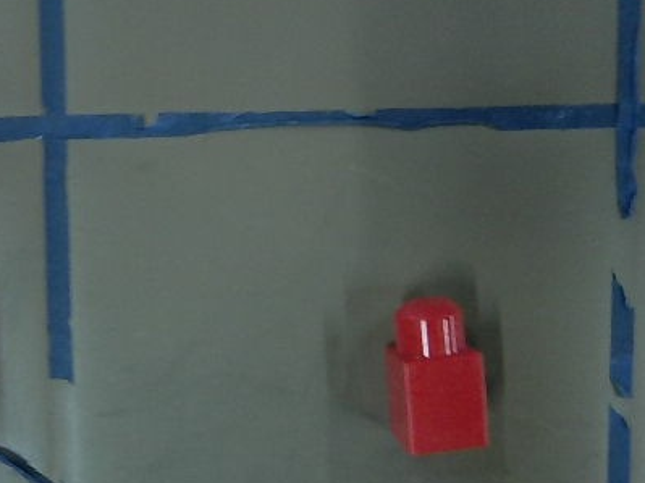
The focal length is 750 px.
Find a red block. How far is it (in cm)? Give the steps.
Pixel: (437, 373)
Edges: (430, 297), (441, 450)
Size in the image = √((441 - 430)² + (450 - 297)²) = 153 px
Actual size ≈ 5.9 cm
Depth = focal length · actual size / size in the image = 750 · 5.9 / 153 = 28.9 cm
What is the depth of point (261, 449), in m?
0.320
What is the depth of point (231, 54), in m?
0.305
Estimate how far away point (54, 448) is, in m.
0.317
